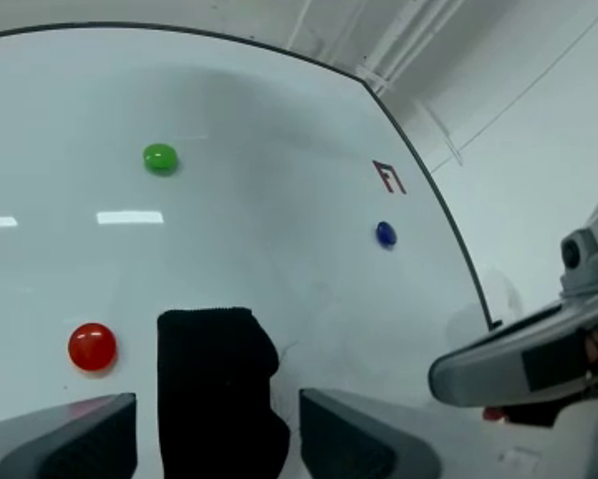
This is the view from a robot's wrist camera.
Depth estimate for the red magnet located at (90, 347), please. (in m) A rough figure will do. Leave out the unit.
0.10
Depth to the spot at pixel (103, 153), please. (in m) A rough figure will do. Leave out the unit.
0.17
camera to the spot at pixel (361, 329) distance pls
(in m) A rough figure will do. Leave out the unit.
0.23
Based on this photo, what's the distance between the spot at pixel (103, 153) and the red magnet located at (90, 347)? (in m) A rough figure will do. Leave out the unit.
0.17
